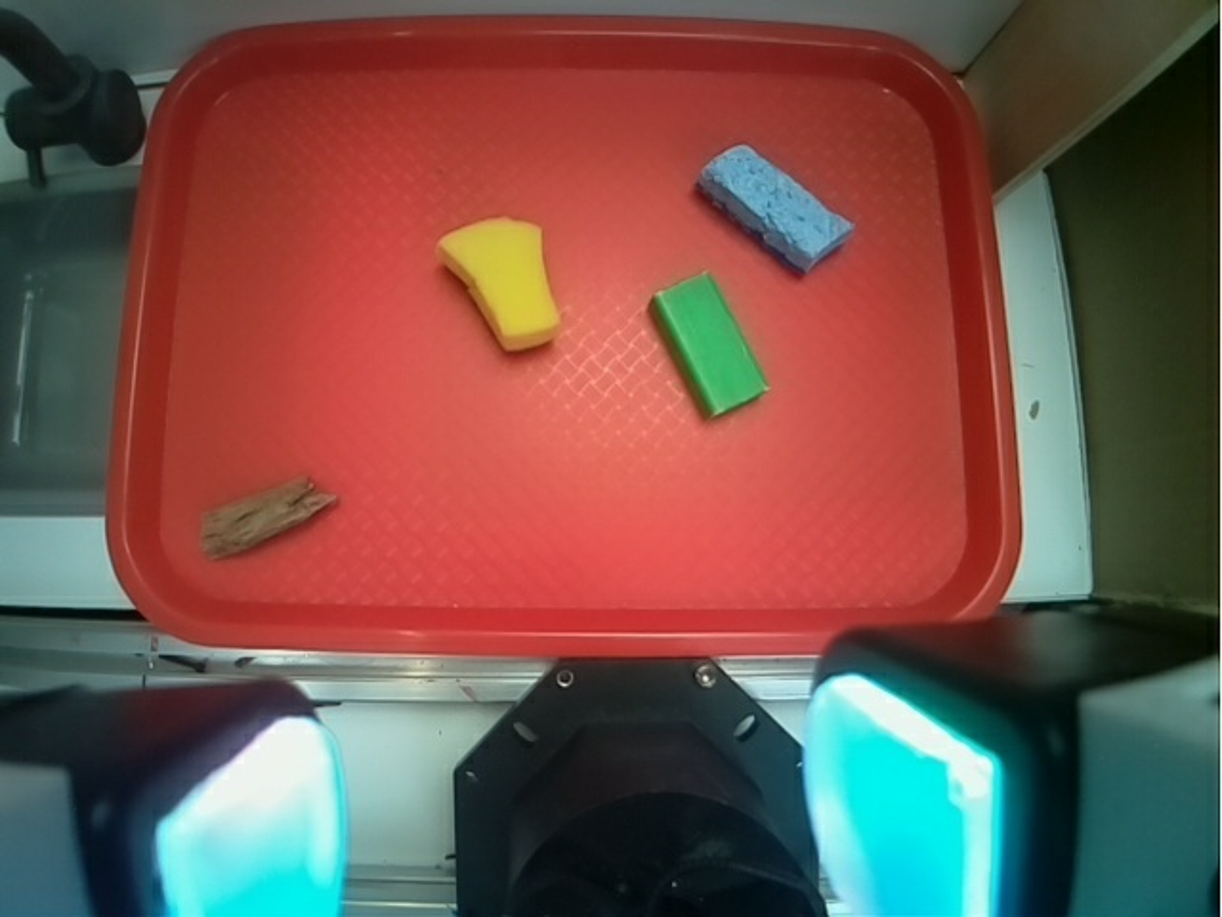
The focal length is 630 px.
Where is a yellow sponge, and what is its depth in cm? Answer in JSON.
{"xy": [505, 279], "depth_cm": 29.0}
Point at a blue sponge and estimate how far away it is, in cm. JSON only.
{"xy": [772, 205], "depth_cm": 29.8}
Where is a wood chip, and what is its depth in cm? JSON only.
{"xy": [266, 518], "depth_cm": 27.6}
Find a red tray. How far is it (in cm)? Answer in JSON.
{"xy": [573, 591], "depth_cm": 29.3}
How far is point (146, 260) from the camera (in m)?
0.286
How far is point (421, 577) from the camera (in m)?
0.291
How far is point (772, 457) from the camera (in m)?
0.301
